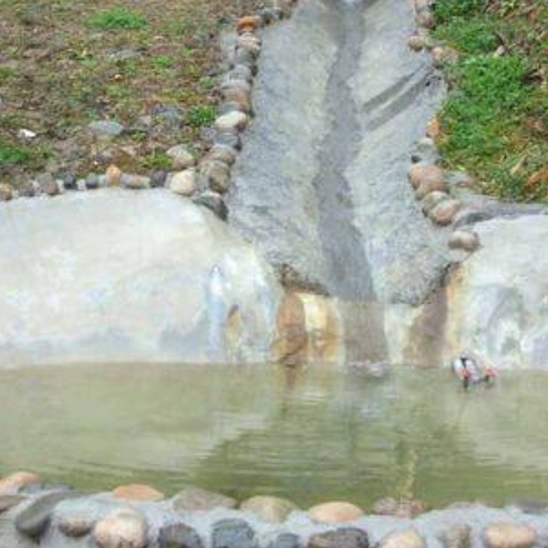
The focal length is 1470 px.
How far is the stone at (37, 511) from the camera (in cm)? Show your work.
Endpoints: (59, 489), (27, 539)
True span ≈ 15.8 cm
Span in pixels = √((59 - 27)² + (539 - 489)²) = 59 px
Depth = focal length × true span / span in pixels = 1470 × 15.8 / 59 = 393.7 cm
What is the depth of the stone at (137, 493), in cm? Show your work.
Endpoints: (111, 492), (165, 496)
True span ≈ 15.2 cm
Span in pixels = √((165 - 111)² + (496 - 492)²) = 54 px
Depth = focal length × true span / span in pixels = 1470 × 15.2 / 54 = 413.8 cm
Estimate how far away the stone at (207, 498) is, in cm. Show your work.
Endpoints: (170, 501), (236, 501)
True span ≈ 18.4 cm
Span in pixels = 236 - 170 = 66 px
Depth = focal length × true span / span in pixels = 1470 × 18.4 / 66 = 409.8 cm
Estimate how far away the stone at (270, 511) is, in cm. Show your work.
Endpoints: (241, 501), (288, 518)
True span ≈ 16.4 cm
Span in pixels = √((288 - 241)² + (518 - 501)²) = 50 px
Depth = focal length × true span / span in pixels = 1470 × 16.4 / 50 = 482.2 cm
